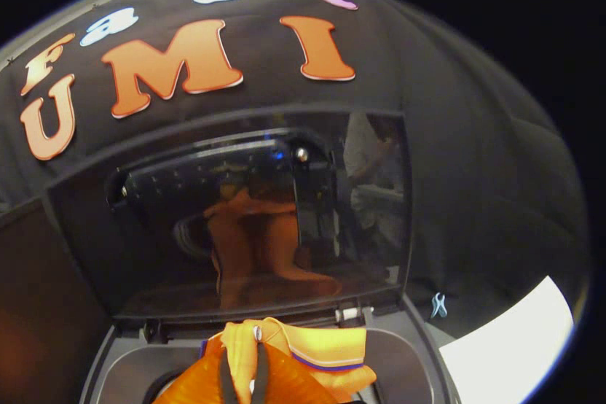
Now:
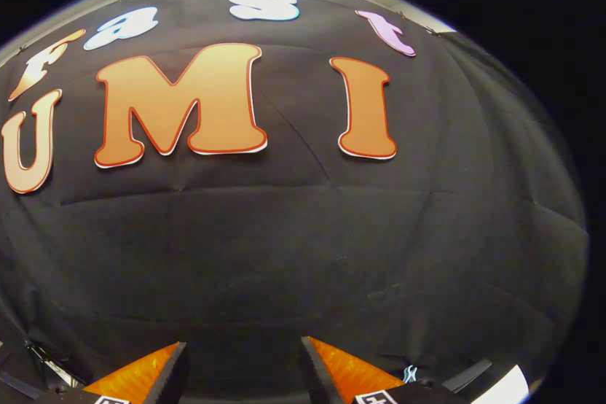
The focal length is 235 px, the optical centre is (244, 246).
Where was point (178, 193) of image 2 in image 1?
[182, 124]
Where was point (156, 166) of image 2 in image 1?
[161, 107]
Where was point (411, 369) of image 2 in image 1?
[438, 297]
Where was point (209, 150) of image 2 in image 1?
[200, 89]
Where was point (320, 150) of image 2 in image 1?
[288, 78]
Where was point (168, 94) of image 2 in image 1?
[161, 60]
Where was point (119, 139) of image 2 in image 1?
[129, 95]
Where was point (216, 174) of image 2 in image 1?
[210, 105]
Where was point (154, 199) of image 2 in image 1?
[164, 132]
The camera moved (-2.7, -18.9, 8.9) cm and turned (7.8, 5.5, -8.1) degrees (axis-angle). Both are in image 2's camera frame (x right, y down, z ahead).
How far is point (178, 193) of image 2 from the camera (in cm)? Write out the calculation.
In image 1: (182, 124)
Lens distortion: too large to triangulate
Depth ≈ 45.4 cm
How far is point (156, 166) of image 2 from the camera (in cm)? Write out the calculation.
In image 1: (161, 107)
Lens distortion: too large to triangulate
Depth ≈ 42.9 cm
